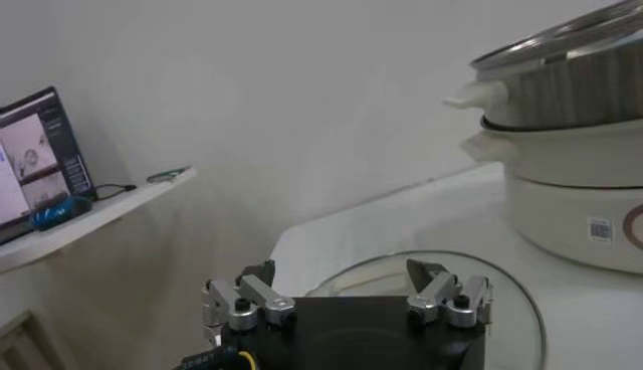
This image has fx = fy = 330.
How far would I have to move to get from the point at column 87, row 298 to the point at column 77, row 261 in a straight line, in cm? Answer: Roughly 11.3 centimetres in a straight line.
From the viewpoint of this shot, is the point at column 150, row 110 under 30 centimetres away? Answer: nope
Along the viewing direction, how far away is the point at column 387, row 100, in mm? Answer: I'd estimate 674 millimetres.
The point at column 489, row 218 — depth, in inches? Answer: Around 18.7 inches.
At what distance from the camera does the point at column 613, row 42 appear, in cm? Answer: It's roughly 23.3 centimetres from the lens.
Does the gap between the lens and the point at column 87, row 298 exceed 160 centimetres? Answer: nope
